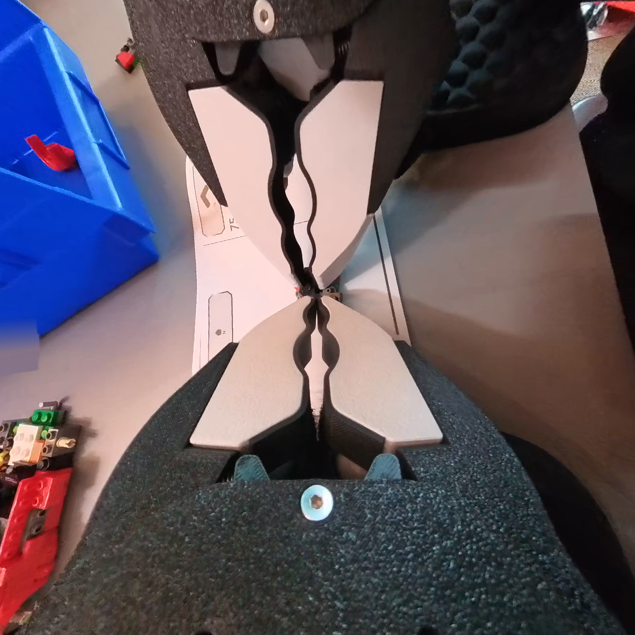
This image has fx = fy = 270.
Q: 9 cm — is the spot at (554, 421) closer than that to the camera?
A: No
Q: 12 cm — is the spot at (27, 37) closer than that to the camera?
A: No
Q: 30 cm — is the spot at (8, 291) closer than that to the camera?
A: Yes
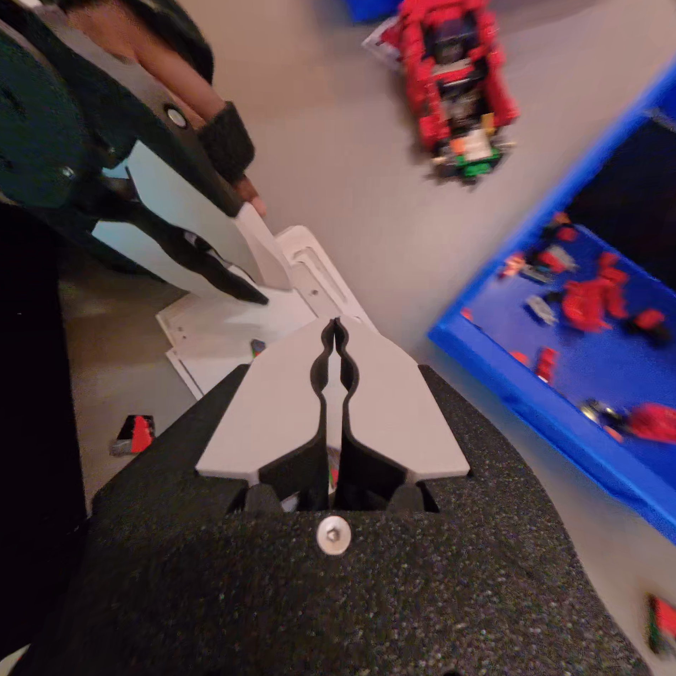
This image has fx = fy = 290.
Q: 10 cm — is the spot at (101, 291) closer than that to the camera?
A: No
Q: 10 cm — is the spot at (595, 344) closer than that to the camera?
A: No
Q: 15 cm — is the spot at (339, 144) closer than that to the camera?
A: No
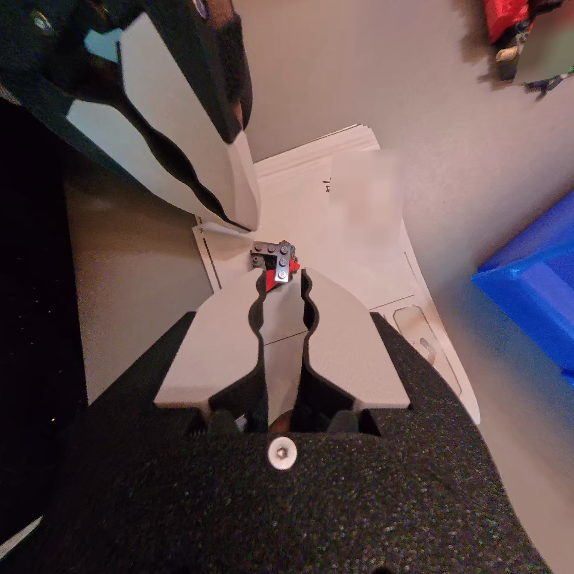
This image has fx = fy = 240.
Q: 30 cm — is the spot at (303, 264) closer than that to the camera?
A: Yes
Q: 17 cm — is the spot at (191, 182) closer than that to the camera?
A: Yes
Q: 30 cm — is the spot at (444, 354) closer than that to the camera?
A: Yes
